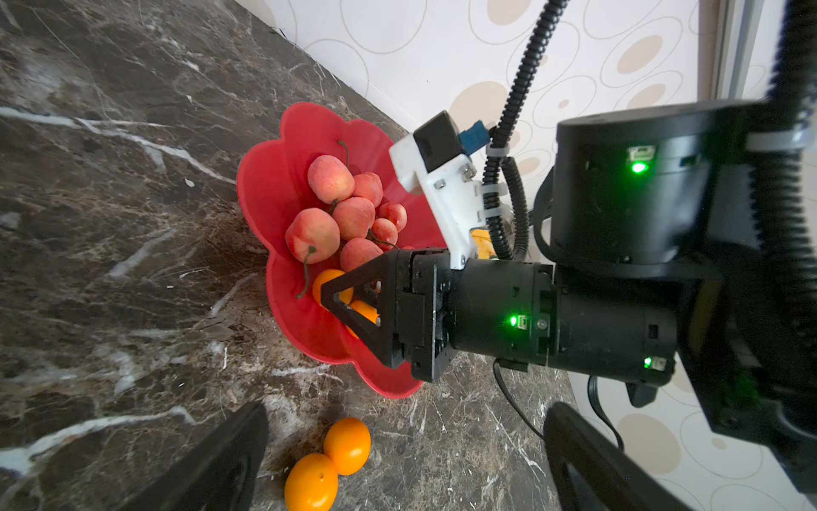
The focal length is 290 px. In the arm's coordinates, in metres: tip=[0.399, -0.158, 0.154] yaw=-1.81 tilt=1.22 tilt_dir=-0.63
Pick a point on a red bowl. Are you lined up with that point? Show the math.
Red bowl: pixel (273, 187)
Going straight down, the gripper lands at: (239, 436)
Gap right in the picture: about -0.035 m, after correcting for the viewing angle (in raw pixels, the point is right of the landing spot)
Gap up in the picture: about 0.151 m
Picture right, in the arm's axes = (cos(yaw), sin(yaw)) = (cos(-1.81), sin(-1.81)) = (-0.237, -0.972)
Picture up, in the arm's axes = (-sin(yaw), cos(yaw)) = (0.972, -0.237)
Move = gap right * picture right + gap up * picture up = -0.035 * (-0.237, -0.972) + 0.151 * (0.972, -0.237) = (0.155, -0.002) m
New position = tip + move = (0.399, -0.158) + (0.155, -0.002) = (0.554, -0.160) m
Length of the move = sqrt(0.155^2 + (-0.002)^2) = 0.155 m
Lined up (within 0.02 m)? 0.155 >= 0.02, so no
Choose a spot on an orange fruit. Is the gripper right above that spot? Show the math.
Orange fruit: pixel (310, 488)
Going straight down, the gripper lands at: (239, 436)
Gap right in the picture: about 0.038 m
Gap up in the picture: about -0.026 m
Picture right, in the arm's axes = (cos(yaw), sin(yaw)) = (cos(-1.81), sin(-1.81)) = (-0.237, -0.972)
Picture up, in the arm's axes = (-sin(yaw), cos(yaw)) = (0.972, -0.237)
Move = gap right * picture right + gap up * picture up = 0.038 * (-0.237, -0.972) + (-0.026) * (0.972, -0.237) = (-0.034, -0.031) m
New position = tip + move = (0.399, -0.158) + (-0.034, -0.031) = (0.365, -0.189) m
Length of the move = sqrt((-0.034)^2 + (-0.031)^2) = 0.046 m
Lined up (within 0.02 m)? 0.046 >= 0.02, so no
